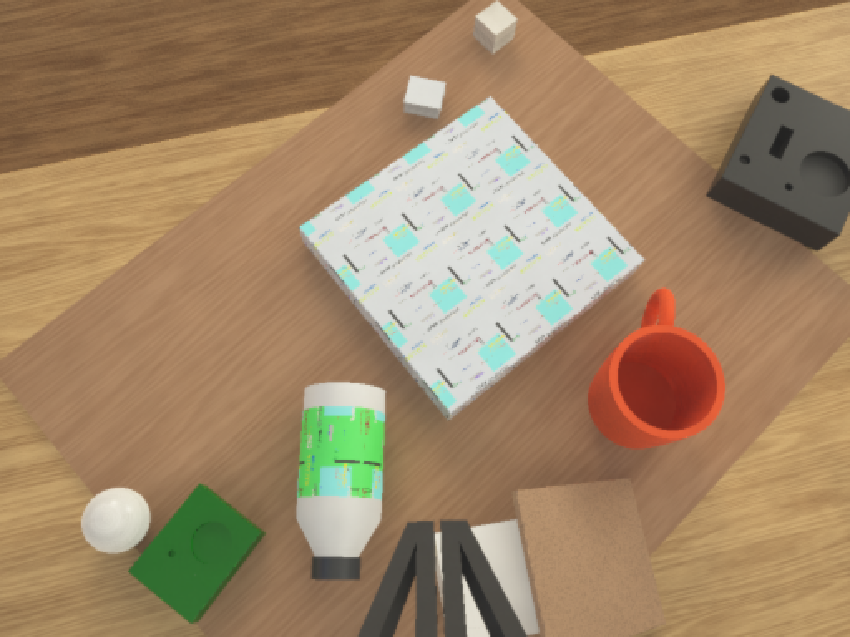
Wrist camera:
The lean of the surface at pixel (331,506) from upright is 84°.
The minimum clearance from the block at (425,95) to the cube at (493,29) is 2.2 inches.
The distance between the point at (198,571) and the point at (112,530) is 2.3 inches.
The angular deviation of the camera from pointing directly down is 18°.
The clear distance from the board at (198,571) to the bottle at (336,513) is 1.0 inches.
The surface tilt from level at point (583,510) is 38°.
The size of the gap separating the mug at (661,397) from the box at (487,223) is 1.0 inches.
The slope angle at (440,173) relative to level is 0°.
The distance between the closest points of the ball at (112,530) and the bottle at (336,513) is 3.7 inches.
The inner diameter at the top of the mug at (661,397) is 2.4 inches.
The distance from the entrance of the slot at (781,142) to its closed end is 0.7 inches.
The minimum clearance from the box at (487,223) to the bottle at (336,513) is 1.0 inches.
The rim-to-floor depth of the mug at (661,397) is 2.5 inches.
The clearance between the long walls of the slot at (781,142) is 0.4 inches.
